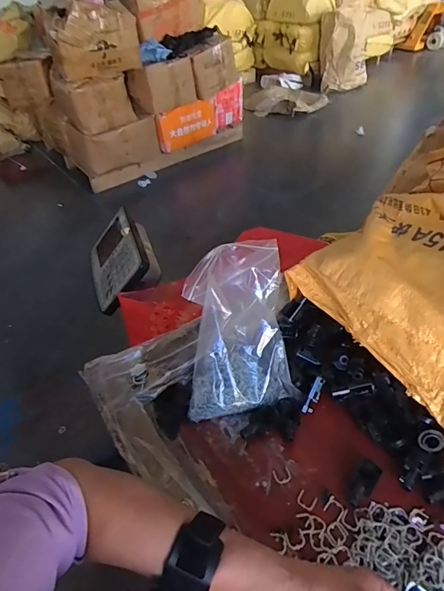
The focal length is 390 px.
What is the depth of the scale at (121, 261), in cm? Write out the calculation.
Opposite edges: (118, 210), (117, 307)
Actual span ~ 22.3 cm
Span in the image = sqrt((118 - 117)**2 + (307 - 210)**2) = 97 px
Distance = focal length * actual span / span in the image = 390 * 22.3 / 97 = 89.7 cm
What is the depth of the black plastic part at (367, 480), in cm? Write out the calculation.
Opposite edges: (373, 461), (350, 504)
Actual span ~ 5.4 cm
Span in the image = sqrt((373 - 350)**2 + (504 - 461)**2) = 49 px
Distance = focal length * actual span / span in the image = 390 * 5.4 / 49 = 43.0 cm
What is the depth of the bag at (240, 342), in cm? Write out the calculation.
Opposite edges: (220, 245), (244, 411)
Actual span ~ 22.8 cm
Span in the image = sqrt((244 - 220)**2 + (411 - 245)**2) = 168 px
Distance = focal length * actual span / span in the image = 390 * 22.8 / 168 = 52.9 cm
